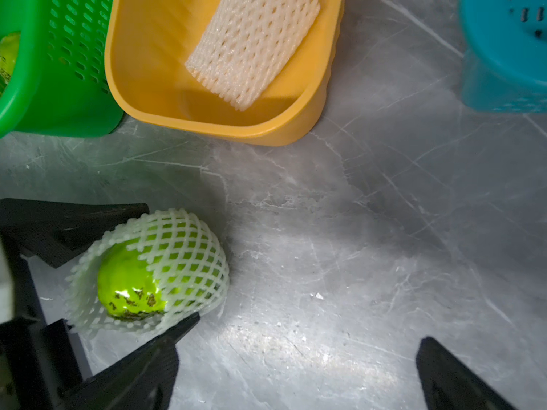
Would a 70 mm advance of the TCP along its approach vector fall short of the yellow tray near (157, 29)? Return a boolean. True
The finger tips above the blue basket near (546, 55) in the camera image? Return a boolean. False
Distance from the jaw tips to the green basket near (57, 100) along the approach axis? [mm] 133 mm
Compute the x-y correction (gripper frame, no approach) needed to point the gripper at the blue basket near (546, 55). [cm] 8.2 cm to the right; 9.5 cm up
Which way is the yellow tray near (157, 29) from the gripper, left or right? Left
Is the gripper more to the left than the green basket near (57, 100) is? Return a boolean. False
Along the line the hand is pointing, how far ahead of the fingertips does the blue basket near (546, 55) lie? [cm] 2.9 cm
